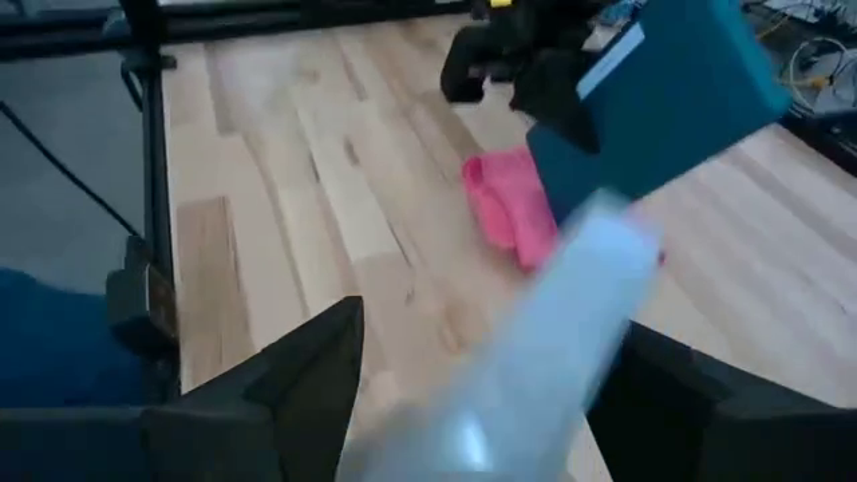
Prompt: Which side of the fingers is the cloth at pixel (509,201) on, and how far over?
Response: Best guess: 6.2 centimeters to the right.

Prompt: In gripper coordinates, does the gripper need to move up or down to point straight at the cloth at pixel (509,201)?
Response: Move down.

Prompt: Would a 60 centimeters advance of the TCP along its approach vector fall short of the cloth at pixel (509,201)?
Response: no

